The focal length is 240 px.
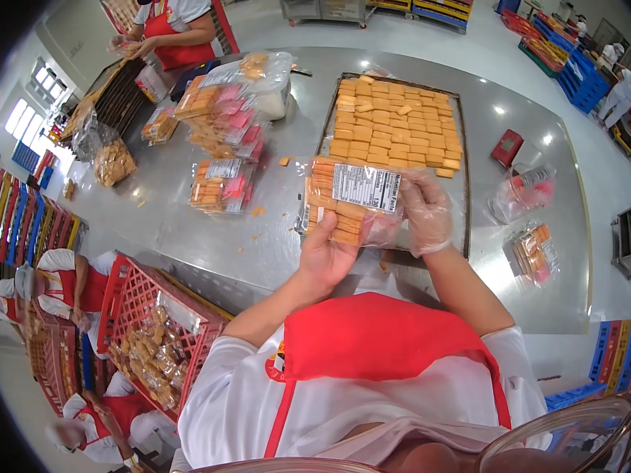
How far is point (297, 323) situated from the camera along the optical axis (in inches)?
10.87

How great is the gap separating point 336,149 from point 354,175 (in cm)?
20.5

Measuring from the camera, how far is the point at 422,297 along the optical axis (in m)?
0.41

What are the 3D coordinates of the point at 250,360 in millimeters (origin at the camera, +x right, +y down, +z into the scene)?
(-74, 136, 236)

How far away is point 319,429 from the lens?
152 millimetres

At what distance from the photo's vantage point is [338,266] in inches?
12.95

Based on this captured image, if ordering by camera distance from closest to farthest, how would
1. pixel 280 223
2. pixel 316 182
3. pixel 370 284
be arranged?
pixel 316 182 < pixel 370 284 < pixel 280 223

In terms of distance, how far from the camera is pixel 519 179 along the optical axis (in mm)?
371

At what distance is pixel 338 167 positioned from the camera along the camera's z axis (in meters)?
0.28

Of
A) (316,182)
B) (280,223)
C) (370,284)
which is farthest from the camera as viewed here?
(280,223)

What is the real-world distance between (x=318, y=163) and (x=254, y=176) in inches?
10.34

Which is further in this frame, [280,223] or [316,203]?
[280,223]

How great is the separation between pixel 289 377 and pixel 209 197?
38.3 cm

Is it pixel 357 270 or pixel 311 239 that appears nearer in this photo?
pixel 311 239

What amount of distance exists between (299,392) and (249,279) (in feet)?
1.02

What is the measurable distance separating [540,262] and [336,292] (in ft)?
1.48

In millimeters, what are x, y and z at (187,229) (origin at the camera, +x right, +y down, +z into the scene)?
(-306, -17, 520)

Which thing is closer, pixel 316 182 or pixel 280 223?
pixel 316 182

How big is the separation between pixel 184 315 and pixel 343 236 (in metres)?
0.99

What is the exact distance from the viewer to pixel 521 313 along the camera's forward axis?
1.253 ft

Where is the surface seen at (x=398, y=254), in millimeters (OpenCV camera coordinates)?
(158, 35, 444)

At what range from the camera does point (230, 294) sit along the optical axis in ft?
4.47

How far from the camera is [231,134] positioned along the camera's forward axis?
40.3 centimetres
